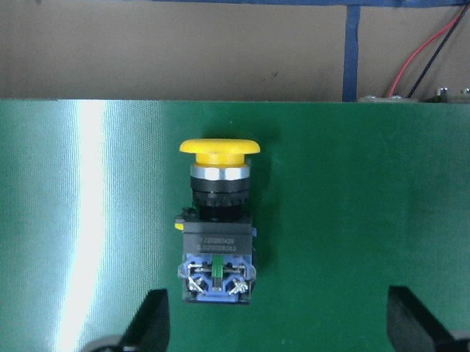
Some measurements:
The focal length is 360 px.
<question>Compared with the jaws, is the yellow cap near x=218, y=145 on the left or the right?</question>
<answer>left</answer>
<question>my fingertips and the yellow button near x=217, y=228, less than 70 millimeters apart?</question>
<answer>yes</answer>
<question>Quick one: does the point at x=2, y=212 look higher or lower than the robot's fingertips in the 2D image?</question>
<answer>higher</answer>
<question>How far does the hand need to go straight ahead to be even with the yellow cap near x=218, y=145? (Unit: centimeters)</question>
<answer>2.4 centimeters</answer>
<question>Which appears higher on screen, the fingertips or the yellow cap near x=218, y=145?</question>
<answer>the yellow cap near x=218, y=145</answer>
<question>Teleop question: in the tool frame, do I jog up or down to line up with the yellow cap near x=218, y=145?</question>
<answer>up</answer>
